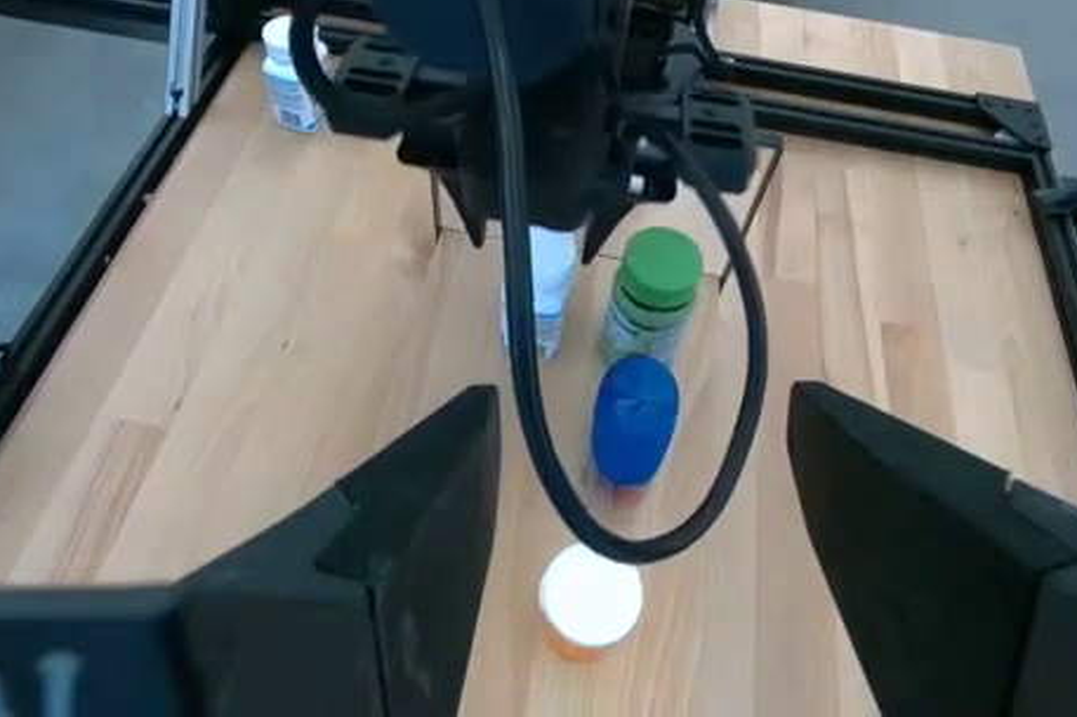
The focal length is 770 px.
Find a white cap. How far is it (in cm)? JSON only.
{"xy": [592, 586], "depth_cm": 34.5}
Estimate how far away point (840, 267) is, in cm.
61.0
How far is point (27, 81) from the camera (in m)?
1.770
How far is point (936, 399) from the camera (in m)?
0.548
